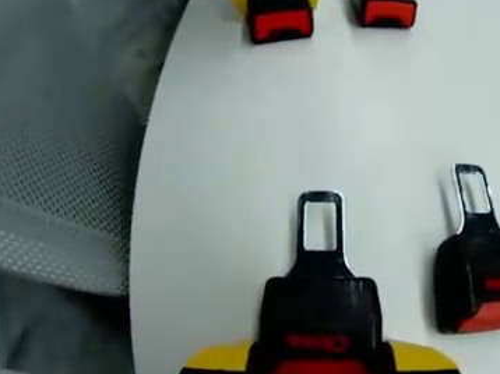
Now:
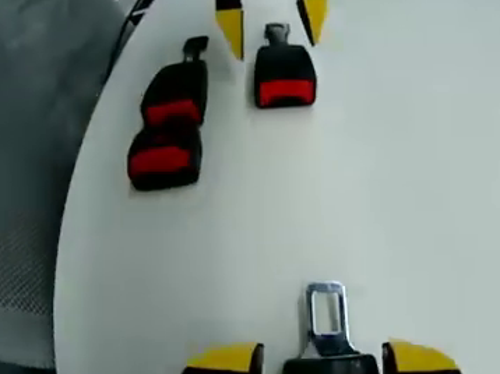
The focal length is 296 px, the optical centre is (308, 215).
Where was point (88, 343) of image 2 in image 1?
[181, 252]
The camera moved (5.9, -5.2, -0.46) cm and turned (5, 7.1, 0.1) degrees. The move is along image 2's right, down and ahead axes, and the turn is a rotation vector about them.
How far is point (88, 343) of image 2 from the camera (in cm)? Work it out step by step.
Match in image 1: (181, 252)
Lens distortion: too large to triangulate
Estimated depth ≈ 14.1 cm
